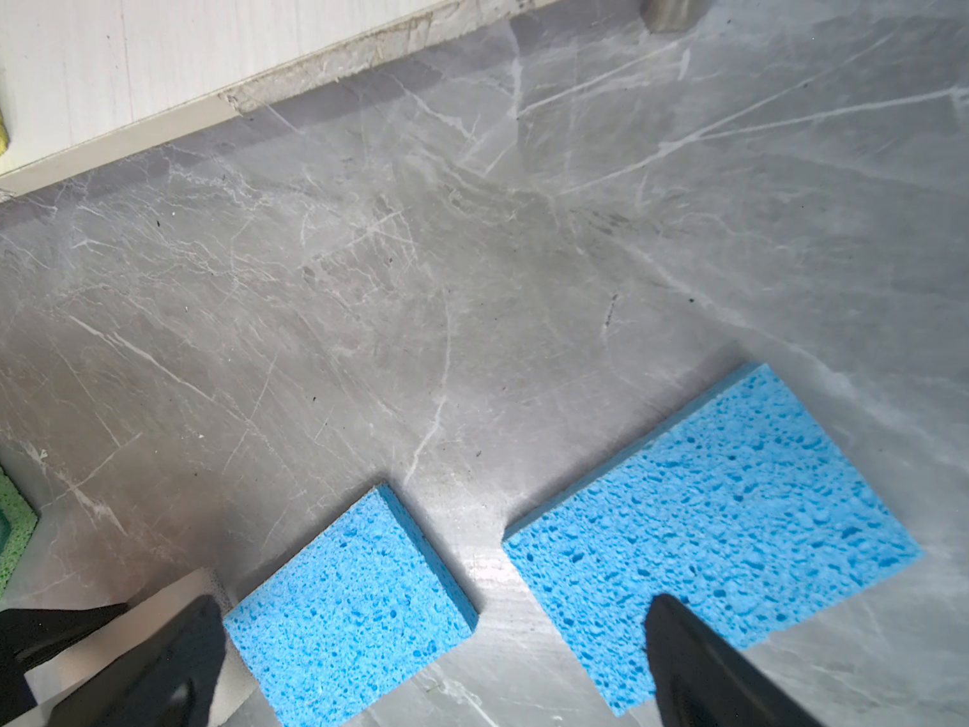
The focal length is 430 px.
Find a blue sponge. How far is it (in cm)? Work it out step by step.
Pixel: (730, 515)
Opposite edges: (567, 644), (842, 454)
Span in pixels = √((842 − 567)² + (644 − 454)²) = 334 px
Real span ≈ 12.1 cm
Distance from the camera = focal length × real span / span in pixels = 430 × 12.1 / 334 = 15.6 cm
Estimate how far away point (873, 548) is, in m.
0.149
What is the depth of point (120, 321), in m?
0.269
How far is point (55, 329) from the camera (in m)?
0.286
